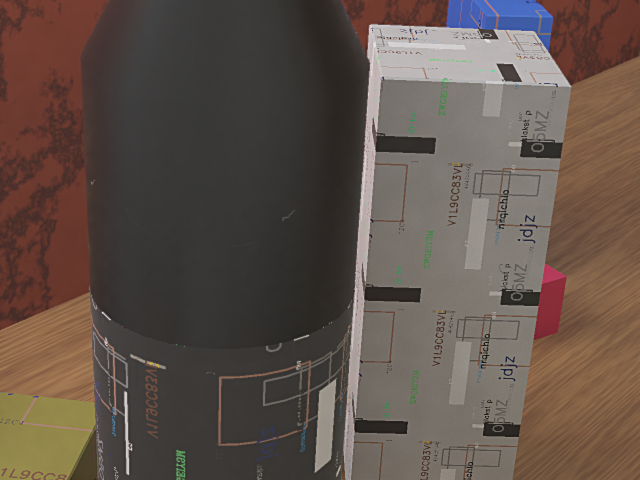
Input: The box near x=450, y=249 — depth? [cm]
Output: About 46.4 cm.
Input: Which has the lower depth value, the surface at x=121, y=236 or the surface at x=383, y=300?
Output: The surface at x=121, y=236.
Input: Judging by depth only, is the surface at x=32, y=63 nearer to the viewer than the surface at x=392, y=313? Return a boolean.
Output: False
